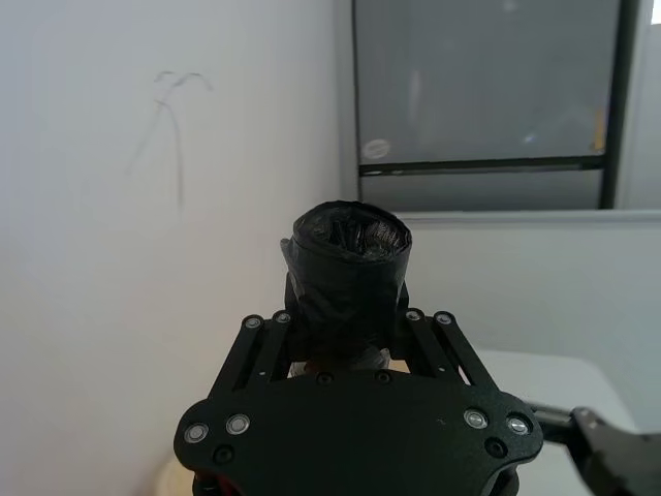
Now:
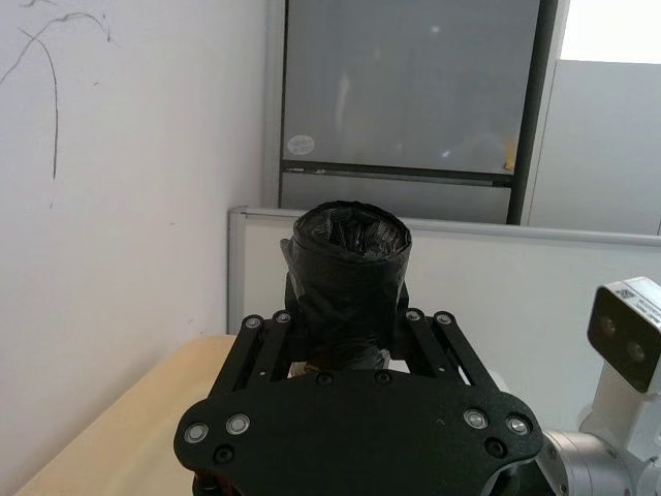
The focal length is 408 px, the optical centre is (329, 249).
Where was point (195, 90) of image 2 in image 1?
[279, 115]
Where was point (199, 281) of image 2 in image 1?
hidden
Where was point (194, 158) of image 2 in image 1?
[282, 175]
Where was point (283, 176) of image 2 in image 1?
[362, 180]
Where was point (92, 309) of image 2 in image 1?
[212, 313]
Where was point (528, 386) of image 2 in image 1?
[635, 379]
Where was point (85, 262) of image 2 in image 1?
[204, 275]
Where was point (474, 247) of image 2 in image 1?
[561, 235]
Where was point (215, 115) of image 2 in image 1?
[296, 133]
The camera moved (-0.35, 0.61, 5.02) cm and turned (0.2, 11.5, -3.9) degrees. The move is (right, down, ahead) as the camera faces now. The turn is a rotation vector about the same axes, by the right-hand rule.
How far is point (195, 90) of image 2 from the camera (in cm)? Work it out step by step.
In image 1: (279, 115)
Lens distortion: small
With the camera's turn undone = (279, 115) rotated by (-0.2, -11.5, 3.9) degrees = (203, 105)
Disparity in y = 105 - 90 = 15 px
Pixels from centre = 105 - 249 = -144 px
Depth = (focal length · move down - pixels from centre · move ahead) / disparity = (408 · 0.61 - (-144) · 5.02) / 15 = (248.88 - (-722.88)) / 15 = 971.76 / 15 = 64.8 cm
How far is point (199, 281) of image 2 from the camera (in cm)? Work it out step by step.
In image 1: hidden, so can't triangulate
Depth by eye ≈ 75.1 cm
